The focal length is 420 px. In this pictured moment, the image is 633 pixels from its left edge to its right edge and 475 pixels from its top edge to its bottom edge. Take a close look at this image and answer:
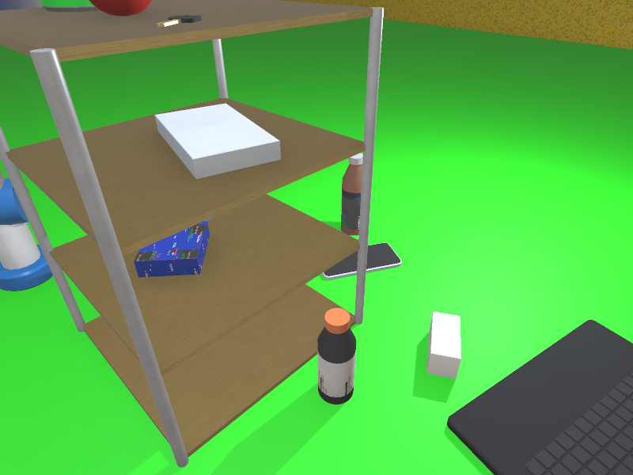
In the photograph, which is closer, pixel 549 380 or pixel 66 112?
pixel 66 112

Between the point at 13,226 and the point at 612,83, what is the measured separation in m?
2.31

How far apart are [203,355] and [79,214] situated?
12.16 inches

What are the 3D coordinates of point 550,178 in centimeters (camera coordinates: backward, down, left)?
(-110.7, -15.4, -61.2)

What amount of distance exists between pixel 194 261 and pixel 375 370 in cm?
29.3

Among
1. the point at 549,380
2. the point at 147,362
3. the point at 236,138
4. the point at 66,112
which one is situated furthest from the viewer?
the point at 549,380

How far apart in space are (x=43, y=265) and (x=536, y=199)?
1.06m

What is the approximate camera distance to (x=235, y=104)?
2.160 ft

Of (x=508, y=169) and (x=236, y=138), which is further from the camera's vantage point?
(x=508, y=169)

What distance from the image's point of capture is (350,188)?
0.83 m

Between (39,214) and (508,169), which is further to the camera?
(508,169)

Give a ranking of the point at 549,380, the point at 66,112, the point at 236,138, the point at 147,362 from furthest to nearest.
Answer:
the point at 549,380 → the point at 236,138 → the point at 147,362 → the point at 66,112

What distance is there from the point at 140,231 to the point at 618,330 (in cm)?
70.3

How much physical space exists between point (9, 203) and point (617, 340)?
0.96 m

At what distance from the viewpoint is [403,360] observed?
61.3 centimetres

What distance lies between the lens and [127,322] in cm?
36.2

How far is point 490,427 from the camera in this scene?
1.681ft

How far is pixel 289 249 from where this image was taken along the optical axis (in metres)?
0.58

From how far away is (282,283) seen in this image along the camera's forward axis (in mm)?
522

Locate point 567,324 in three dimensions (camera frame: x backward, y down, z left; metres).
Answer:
(-0.670, 0.137, -0.398)

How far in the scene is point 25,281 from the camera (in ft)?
2.44

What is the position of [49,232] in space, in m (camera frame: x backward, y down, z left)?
(-0.915, -0.011, 0.577)

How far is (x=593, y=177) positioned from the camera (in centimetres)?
110.8
